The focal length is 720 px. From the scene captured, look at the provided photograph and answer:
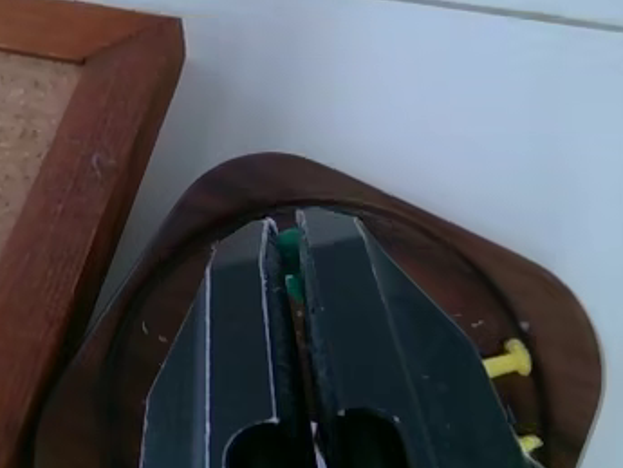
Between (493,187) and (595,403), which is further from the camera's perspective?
(493,187)

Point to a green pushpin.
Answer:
(282, 243)

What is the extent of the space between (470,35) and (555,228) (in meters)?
0.054

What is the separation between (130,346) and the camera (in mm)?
132

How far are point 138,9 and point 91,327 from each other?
83mm

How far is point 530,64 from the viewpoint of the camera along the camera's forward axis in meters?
0.179

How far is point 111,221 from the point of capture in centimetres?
14.1

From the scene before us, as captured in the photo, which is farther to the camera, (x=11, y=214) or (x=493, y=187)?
(x=493, y=187)

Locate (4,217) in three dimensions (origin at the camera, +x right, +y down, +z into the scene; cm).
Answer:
(-6.3, -0.3, 13.8)

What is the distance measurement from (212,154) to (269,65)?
28mm

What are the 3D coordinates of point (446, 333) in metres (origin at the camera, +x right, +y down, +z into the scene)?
(0.013, 0.010, 0.072)

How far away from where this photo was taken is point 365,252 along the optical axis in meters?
0.083

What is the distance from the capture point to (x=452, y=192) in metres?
0.160

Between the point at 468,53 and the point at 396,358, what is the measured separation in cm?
12.6

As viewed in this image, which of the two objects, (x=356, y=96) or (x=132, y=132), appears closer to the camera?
(x=132, y=132)

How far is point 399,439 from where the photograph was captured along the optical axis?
0.203 ft

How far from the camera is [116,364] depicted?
13.0 cm

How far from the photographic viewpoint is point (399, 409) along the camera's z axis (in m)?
0.064
